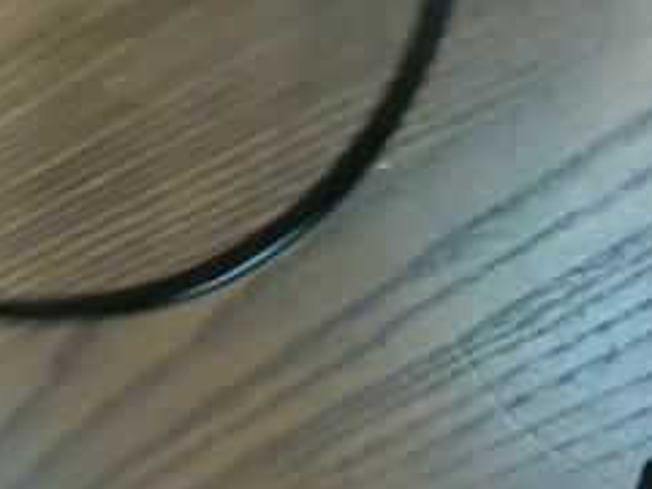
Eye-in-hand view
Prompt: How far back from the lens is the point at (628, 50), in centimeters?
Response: Looks like 17.7 cm.

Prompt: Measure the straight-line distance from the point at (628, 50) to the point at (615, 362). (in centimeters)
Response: 7.2 cm

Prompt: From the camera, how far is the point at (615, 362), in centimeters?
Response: Close to 20.9 cm.

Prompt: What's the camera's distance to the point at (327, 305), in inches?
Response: About 8.3 in.

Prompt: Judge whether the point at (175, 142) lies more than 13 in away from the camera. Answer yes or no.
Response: no

